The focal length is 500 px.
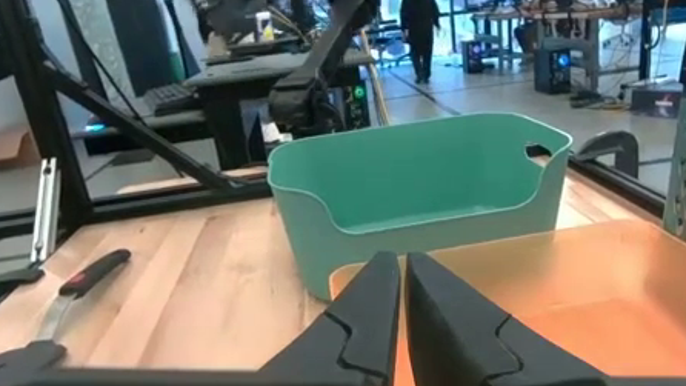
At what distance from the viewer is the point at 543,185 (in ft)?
1.392

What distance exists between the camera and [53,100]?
2.292 feet

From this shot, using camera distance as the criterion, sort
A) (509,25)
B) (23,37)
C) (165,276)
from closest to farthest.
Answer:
(165,276) → (23,37) → (509,25)

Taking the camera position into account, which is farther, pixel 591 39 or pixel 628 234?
pixel 591 39

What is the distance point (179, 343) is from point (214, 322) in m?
0.036

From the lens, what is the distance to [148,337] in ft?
1.482

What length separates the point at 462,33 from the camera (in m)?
5.122

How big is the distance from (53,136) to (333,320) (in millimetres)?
764

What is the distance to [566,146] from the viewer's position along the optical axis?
1.377ft

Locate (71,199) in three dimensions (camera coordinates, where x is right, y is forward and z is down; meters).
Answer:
(-0.397, 0.739, 0.009)

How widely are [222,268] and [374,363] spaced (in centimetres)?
52.2

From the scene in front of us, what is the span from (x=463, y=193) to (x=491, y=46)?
4991 mm

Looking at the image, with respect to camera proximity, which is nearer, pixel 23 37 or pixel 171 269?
pixel 171 269

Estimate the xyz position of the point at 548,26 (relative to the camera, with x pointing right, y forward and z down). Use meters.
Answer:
(2.003, 4.743, -1.618)

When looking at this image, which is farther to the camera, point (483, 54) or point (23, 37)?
point (483, 54)

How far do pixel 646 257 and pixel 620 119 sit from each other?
354.6 cm

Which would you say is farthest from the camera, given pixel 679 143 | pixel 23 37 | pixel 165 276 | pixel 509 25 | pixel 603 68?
pixel 509 25

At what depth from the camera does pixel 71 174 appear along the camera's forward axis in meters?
0.735

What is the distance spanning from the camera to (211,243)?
0.629m

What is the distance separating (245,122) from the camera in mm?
1184

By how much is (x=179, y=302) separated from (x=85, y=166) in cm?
42.4

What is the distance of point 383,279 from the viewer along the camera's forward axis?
8.8 centimetres

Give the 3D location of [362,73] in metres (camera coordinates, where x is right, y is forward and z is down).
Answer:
(0.049, 1.243, -0.300)
